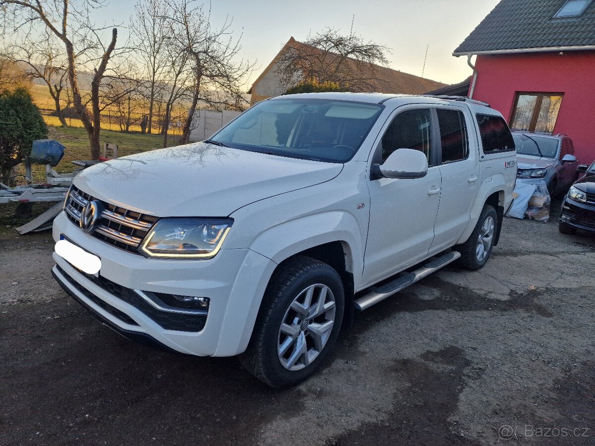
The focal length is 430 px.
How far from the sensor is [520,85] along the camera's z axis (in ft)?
41.6

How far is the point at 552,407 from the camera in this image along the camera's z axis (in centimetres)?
280

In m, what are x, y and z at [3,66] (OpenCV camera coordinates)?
(-5.02, -2.68, 7.34)

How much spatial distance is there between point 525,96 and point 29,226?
13.2 meters

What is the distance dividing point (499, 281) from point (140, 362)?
4020 mm

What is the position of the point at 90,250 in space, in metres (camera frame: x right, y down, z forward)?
(-1.16, 0.15, 2.42)

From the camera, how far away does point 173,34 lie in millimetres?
9109

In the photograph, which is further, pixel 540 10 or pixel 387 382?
pixel 540 10

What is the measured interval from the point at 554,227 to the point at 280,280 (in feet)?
25.3

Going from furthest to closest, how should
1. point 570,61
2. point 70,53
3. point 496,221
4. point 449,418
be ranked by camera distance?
point 570,61 → point 70,53 → point 496,221 → point 449,418

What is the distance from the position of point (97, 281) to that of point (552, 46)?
13.1m

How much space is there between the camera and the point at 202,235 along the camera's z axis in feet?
7.15

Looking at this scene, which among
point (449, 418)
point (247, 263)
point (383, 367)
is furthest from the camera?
point (383, 367)

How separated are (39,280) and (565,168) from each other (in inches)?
423

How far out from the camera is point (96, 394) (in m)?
2.57

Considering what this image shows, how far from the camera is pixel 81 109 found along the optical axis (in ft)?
25.5

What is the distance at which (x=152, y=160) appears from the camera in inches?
117

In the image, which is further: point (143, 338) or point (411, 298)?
point (411, 298)

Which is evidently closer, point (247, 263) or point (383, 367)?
point (247, 263)

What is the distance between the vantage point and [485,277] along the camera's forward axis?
5.12 meters

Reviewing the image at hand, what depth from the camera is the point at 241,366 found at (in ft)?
9.70

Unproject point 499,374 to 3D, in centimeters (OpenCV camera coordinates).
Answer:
(146, 110, 312)

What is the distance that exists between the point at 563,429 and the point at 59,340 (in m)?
3.38
